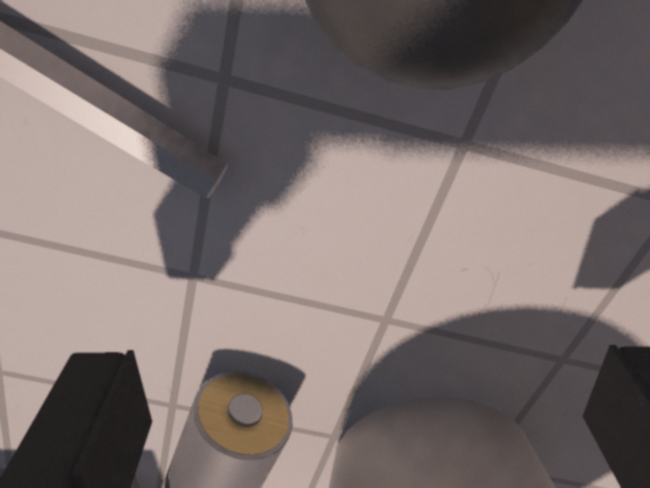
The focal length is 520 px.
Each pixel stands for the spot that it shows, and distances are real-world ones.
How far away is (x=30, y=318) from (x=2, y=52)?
0.235 feet

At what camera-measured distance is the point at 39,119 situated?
10.3 cm

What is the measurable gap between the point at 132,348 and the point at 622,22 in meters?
0.132

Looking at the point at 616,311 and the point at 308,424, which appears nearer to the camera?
the point at 616,311

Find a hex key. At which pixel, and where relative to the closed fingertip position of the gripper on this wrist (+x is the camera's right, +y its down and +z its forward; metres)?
(107,113), offset (-0.048, -0.050, -0.003)

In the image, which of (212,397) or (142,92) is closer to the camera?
(142,92)

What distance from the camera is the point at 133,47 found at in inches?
3.75

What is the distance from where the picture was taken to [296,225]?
115 mm

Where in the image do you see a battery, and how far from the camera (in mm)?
(231, 434), 124 mm

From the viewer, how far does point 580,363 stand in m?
0.136

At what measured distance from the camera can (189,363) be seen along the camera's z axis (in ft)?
0.461

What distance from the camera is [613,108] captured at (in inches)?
3.89

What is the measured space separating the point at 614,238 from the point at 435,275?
40mm

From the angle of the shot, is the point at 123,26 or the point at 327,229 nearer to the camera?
the point at 123,26

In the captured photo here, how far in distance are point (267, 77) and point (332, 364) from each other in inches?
3.03

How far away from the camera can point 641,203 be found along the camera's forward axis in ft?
0.361

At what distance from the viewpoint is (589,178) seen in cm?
10.7

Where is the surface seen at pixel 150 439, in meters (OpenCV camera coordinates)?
(-0.054, 0.060, 0.159)

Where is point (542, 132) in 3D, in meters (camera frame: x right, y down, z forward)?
(0.043, -0.022, 0.102)
